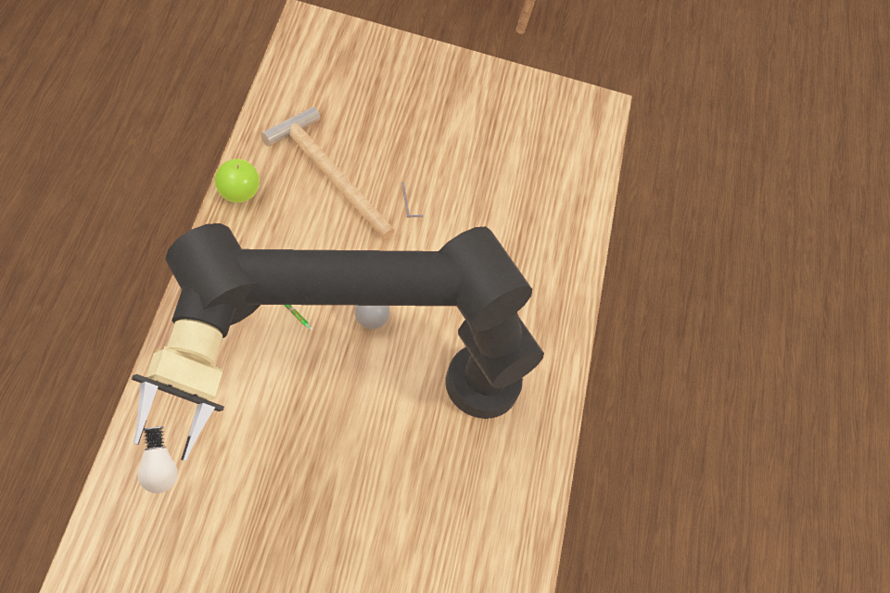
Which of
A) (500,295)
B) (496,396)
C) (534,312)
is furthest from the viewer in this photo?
(534,312)

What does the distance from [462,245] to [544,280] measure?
0.543 metres

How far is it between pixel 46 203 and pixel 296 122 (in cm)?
104.6

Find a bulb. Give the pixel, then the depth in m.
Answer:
[156,463], 1.288 m

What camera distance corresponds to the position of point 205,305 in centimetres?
134.1

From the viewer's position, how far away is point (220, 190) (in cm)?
183.7

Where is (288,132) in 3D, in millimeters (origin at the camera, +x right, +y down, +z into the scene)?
(-274, -287, 1949)

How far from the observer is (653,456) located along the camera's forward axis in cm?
265.1

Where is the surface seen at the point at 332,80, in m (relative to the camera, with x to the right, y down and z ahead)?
(-0.208, -0.400, 2.053)

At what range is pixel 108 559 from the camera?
5.023 ft

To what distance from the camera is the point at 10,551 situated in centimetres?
227.3

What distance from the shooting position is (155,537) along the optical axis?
61.32 inches

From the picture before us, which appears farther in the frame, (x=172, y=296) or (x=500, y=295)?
(x=172, y=296)

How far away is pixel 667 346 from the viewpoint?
2.822 m

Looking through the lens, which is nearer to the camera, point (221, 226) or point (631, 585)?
point (221, 226)

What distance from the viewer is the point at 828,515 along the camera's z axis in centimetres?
265.1

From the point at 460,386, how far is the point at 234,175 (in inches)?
20.08

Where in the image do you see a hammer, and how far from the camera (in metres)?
(326,165), 1.918 metres

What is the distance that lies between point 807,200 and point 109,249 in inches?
75.13
